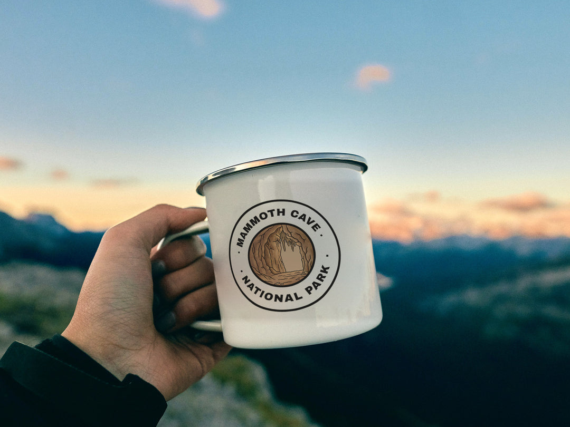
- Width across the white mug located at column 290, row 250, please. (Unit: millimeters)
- 81 mm
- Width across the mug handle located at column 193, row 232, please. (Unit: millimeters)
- 30 mm
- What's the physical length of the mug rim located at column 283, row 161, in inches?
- 2.8 in, roughly.
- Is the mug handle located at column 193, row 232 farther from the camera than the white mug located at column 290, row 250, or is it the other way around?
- That's the mug handle.
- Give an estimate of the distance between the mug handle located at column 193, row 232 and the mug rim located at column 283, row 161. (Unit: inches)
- I'd say 3.3 in.
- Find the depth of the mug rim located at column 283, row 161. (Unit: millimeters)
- Roughly 177 mm.
